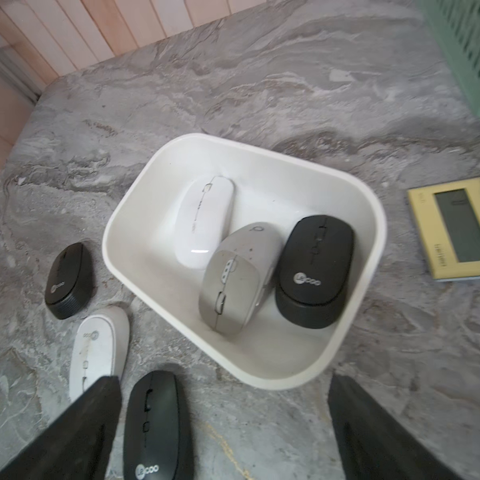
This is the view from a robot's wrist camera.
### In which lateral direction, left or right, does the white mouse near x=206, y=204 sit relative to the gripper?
Left.

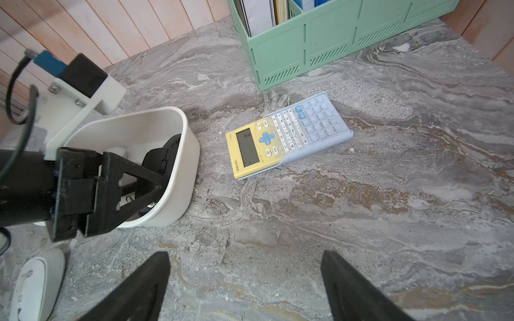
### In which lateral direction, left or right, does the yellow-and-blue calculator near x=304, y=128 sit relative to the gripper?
Right.

